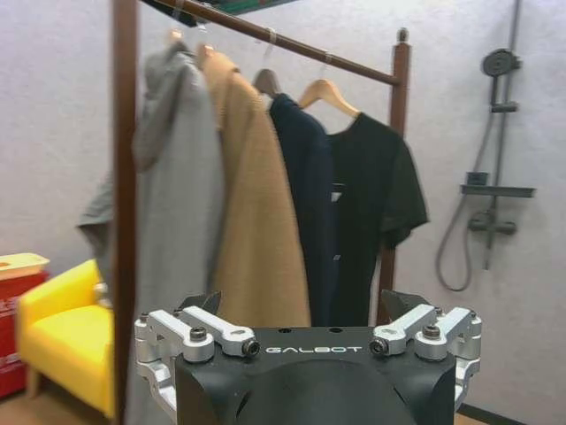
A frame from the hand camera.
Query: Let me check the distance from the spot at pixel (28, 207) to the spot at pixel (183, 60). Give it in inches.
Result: 69.3 in
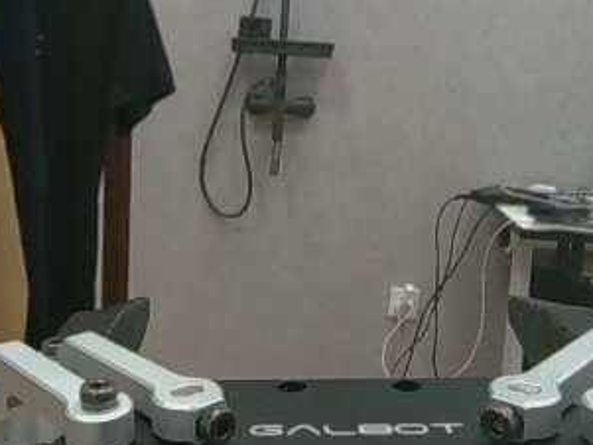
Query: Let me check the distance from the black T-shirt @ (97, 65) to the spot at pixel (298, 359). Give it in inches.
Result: 57.6 in
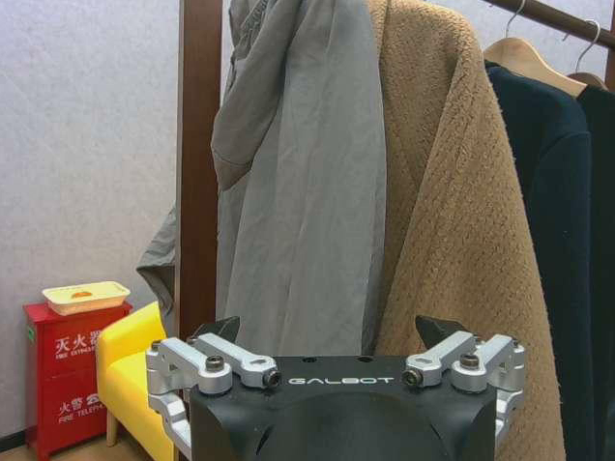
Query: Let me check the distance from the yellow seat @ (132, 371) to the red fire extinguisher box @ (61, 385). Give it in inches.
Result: 12.1 in
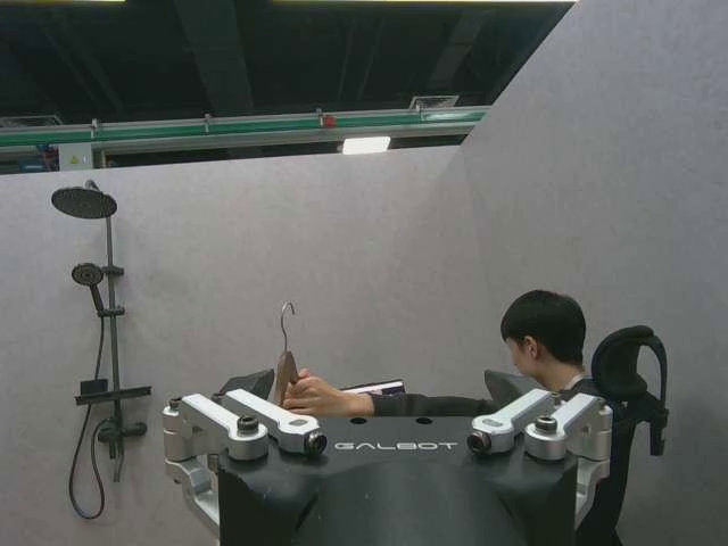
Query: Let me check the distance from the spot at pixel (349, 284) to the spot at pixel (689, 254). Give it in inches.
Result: 56.0 in
